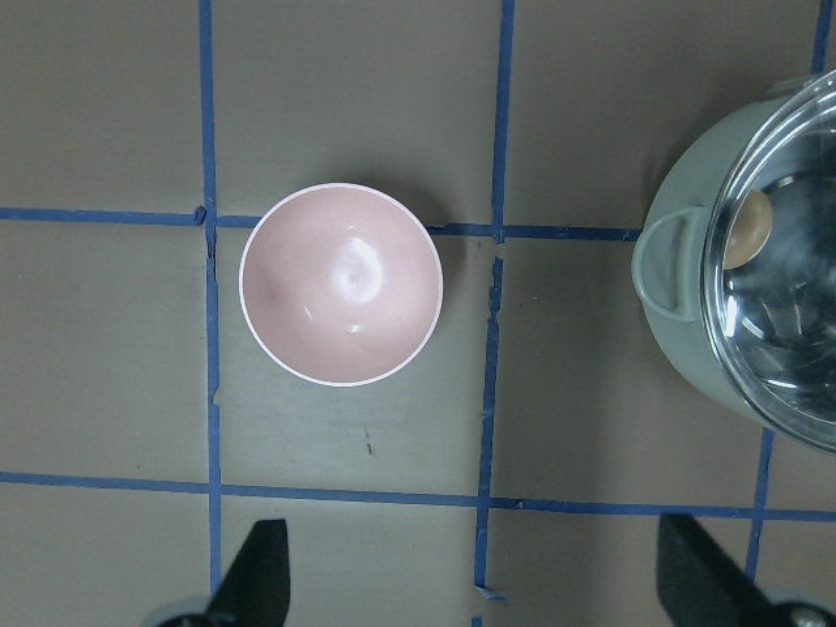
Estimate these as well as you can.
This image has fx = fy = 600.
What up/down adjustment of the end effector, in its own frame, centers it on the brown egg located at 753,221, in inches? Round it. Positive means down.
-4

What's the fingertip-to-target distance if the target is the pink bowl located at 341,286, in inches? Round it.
14

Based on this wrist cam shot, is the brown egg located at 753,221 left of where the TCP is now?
no

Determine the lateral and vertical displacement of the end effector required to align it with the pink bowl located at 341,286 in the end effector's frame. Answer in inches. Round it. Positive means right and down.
-3, -2

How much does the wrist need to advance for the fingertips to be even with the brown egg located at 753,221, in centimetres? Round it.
27

